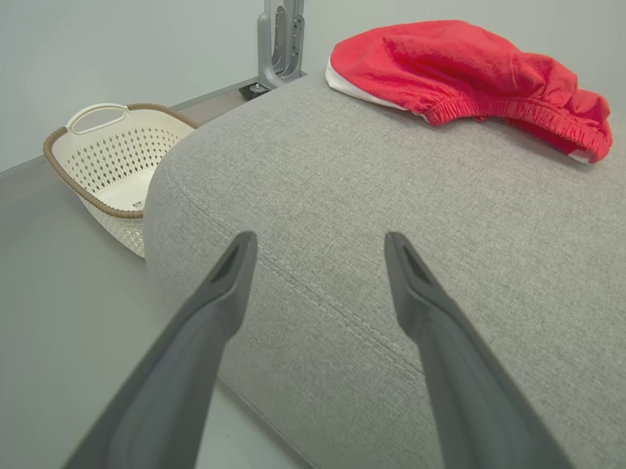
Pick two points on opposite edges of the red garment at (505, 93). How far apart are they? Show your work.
Physical size ≈ 25.4 cm
Edge pixels: (352, 37), (611, 133)
Size in the image = √((611 − 352)² + (133 − 37)²) = 276 px
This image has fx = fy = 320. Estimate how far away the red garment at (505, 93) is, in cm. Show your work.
Distance from the camera = focal length × physical size / size in the image = 320 × 25.4 / 276 = 29.4 cm
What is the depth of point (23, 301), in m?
0.432
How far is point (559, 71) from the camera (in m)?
0.239
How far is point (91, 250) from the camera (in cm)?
50.2
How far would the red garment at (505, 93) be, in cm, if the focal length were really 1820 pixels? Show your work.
Distance from the camera = focal length × physical size / size in the image = 1820 × 25.4 / 276 = 167.5 cm
